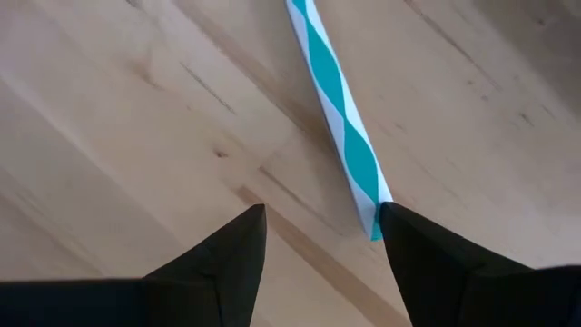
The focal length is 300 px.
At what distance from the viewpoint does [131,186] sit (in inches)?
5.68

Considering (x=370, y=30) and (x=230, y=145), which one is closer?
(x=370, y=30)

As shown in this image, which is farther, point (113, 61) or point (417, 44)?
point (113, 61)

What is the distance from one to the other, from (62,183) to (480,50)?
0.198 meters

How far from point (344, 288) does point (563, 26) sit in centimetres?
12.6

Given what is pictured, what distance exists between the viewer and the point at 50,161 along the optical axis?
5.88 inches

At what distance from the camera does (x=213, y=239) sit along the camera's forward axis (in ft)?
0.245

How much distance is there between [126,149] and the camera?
138 millimetres

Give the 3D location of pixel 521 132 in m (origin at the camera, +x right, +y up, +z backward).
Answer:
(0.078, 0.011, -0.101)

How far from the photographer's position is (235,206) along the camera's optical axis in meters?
0.136

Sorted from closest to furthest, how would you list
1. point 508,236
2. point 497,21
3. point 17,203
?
1. point 497,21
2. point 508,236
3. point 17,203

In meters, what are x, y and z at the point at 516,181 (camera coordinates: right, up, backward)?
(0.080, -0.006, -0.106)

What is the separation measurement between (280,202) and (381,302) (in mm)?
67

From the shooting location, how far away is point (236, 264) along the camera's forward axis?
0.069m

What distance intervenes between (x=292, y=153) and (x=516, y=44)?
3.31 inches

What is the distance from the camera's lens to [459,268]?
0.062 m

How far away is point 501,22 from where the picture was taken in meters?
0.092
